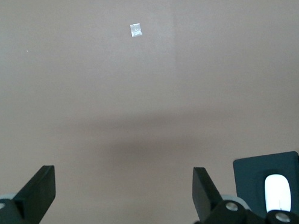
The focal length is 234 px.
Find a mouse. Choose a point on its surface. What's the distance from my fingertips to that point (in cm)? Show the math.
Where the fingertips would meet: at (124, 172), depth ≈ 16.4 cm
Mouse: at (277, 193), depth ≈ 57.0 cm
Ahead = object depth − fingertip depth = 57.0 − 16.4 = 40.6 cm
Right of the fingertips ≈ 35.1 cm
Down from the fingertips ≈ 20.8 cm
Straight-line distance = √(ahead² + right² + down²) = √(40.6² + 35.1² + 20.8²) = 57.6 cm
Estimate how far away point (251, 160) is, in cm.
58.1
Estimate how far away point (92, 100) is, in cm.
59.1
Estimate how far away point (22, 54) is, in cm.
58.9
